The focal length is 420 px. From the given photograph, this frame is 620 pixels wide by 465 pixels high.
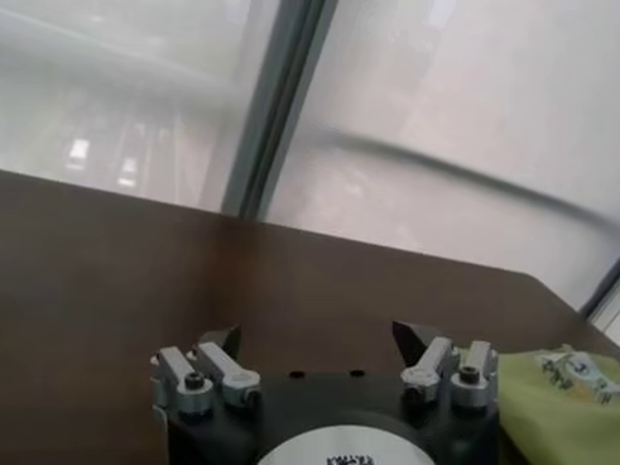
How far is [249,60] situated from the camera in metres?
0.731

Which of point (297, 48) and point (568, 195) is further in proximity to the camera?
point (568, 195)

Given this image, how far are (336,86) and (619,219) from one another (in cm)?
92.9

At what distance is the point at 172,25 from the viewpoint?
671mm

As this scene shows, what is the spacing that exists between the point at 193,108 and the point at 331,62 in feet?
0.875

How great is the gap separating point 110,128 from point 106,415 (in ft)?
1.825

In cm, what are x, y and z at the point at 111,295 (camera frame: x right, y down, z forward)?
(-20.6, 6.5, 42.7)

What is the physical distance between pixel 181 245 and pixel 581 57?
0.915 meters

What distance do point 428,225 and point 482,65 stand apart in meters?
0.367

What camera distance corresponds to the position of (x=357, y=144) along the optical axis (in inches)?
33.96

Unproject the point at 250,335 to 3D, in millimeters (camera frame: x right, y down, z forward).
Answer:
(-65, 111, 449)

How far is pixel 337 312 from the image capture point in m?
0.542

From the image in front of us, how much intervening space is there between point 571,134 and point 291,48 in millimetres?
705

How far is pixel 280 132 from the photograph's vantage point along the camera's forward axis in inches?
31.44

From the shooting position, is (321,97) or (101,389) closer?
(101,389)

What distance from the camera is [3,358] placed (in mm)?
324

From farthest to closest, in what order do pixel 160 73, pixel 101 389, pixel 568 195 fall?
pixel 568 195 > pixel 160 73 > pixel 101 389

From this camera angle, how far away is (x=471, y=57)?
2.725ft

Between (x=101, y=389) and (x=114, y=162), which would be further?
(x=114, y=162)

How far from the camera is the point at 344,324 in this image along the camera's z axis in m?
0.525

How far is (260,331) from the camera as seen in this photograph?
46.1 centimetres

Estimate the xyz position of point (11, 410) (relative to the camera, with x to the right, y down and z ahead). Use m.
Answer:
(-0.214, 0.127, 0.291)

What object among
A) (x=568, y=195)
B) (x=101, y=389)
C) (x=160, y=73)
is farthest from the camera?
(x=568, y=195)
